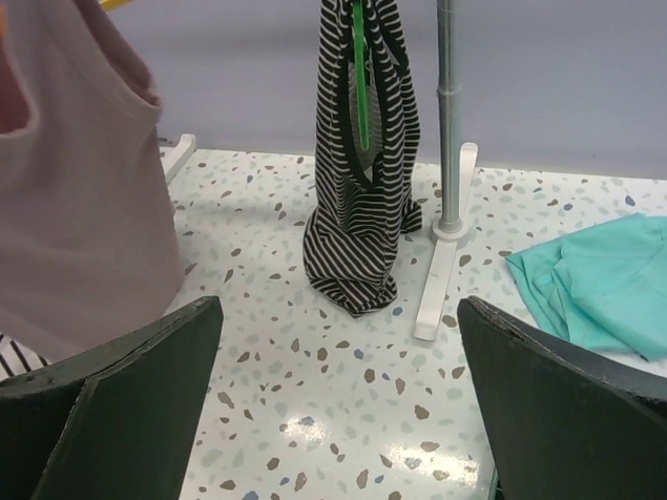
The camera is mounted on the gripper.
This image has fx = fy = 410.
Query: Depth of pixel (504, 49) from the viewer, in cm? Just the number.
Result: 57.4
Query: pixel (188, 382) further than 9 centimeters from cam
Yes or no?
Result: Yes
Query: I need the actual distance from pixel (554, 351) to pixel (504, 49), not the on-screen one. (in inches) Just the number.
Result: 23.7
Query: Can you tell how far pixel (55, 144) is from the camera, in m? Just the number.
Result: 0.347
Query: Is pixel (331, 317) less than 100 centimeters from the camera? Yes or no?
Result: Yes
